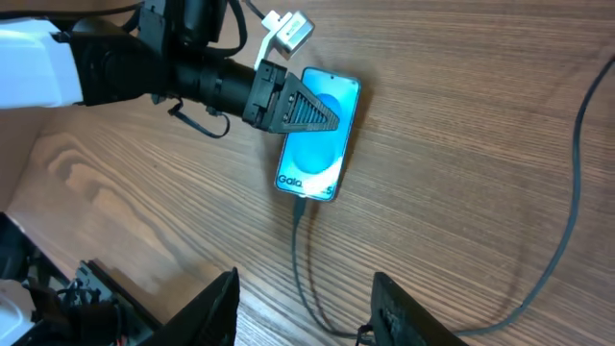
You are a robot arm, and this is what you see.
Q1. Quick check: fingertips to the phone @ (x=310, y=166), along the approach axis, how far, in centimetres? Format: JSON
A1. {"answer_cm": 25.1}

